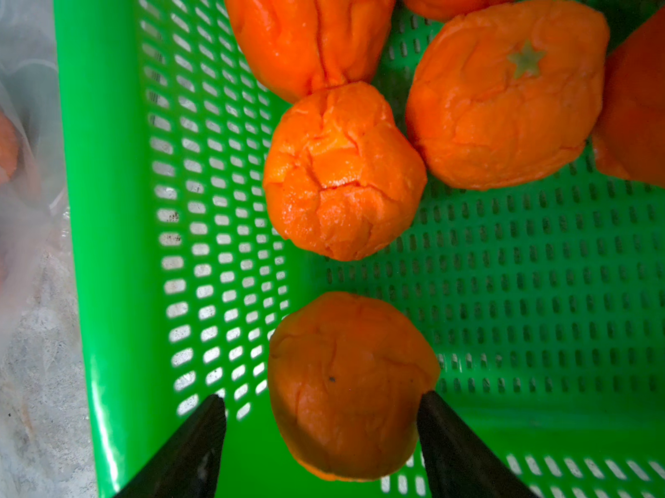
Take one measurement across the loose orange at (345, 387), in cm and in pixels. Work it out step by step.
Physical span ~ 5.3 cm
Edge pixels: (269, 362), (418, 411)
Apparent span = sqrt((418 - 269)**2 + (411 - 362)**2) = 157 px
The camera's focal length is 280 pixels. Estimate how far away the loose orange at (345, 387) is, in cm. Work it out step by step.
Distance = focal length * physical span / apparent span = 280 * 5.3 / 157 = 9.5 cm
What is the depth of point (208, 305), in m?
0.10
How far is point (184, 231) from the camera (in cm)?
9.6
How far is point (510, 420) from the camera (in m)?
0.13
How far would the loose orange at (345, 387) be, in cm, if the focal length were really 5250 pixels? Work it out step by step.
Distance = focal length * physical span / apparent span = 5250 * 5.3 / 157 = 177.2 cm
